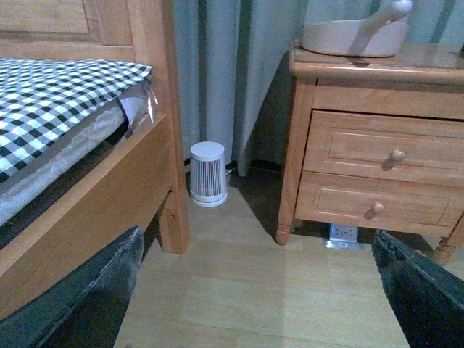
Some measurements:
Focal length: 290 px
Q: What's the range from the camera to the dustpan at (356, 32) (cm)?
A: Close to 58.7 cm.
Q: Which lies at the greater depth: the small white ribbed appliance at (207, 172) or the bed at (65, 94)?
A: The more distant is the small white ribbed appliance.
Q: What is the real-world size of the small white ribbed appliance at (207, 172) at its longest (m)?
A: Around 0.222 m, longest side.
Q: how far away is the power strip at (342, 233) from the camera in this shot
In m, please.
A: Close to 0.796 m.
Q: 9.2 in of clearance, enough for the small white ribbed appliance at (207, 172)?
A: Yes.
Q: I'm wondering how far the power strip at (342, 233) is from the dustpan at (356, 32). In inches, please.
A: Estimated: 19.7 in.
